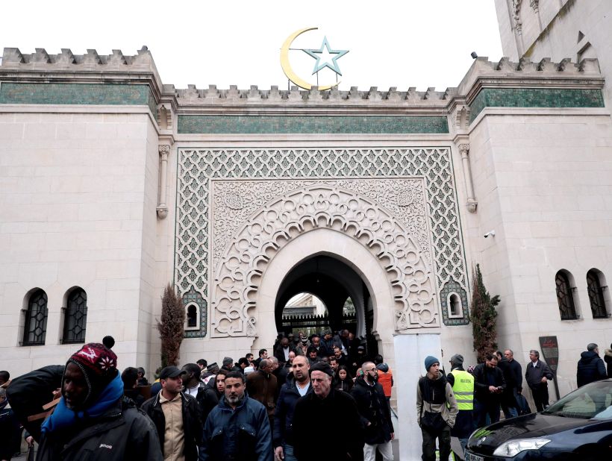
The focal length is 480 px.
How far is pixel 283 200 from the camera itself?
10.4 m

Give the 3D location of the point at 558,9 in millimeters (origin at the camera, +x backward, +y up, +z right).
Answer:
(-12859, 5868, 6699)

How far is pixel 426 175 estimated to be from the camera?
10828 mm

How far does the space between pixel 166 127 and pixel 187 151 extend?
662 mm

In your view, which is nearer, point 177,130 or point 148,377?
point 148,377

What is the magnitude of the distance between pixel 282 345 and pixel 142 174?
4.18 metres

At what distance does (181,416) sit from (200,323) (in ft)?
20.0

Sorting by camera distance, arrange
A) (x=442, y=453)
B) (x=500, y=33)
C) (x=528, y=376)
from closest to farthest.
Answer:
(x=442, y=453)
(x=528, y=376)
(x=500, y=33)

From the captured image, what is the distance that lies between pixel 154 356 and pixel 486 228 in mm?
7181

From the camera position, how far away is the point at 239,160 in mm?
10523

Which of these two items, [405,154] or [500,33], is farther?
[500,33]

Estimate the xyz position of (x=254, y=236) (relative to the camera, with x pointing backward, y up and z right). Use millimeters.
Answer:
(-10102, -132, -1065)

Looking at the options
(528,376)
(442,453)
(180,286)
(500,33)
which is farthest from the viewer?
(500,33)

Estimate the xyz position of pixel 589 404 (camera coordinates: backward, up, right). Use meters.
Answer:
(-4.58, -1.65, 2.68)

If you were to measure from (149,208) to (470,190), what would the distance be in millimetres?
6797

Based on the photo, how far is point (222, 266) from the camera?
9875mm

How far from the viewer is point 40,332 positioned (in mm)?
8531

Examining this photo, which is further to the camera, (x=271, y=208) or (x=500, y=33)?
(x=500, y=33)

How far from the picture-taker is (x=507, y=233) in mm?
9539

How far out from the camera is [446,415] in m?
5.27

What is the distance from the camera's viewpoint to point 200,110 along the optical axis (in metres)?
10.6

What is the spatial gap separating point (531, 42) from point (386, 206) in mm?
7961

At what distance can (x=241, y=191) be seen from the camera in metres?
10.3
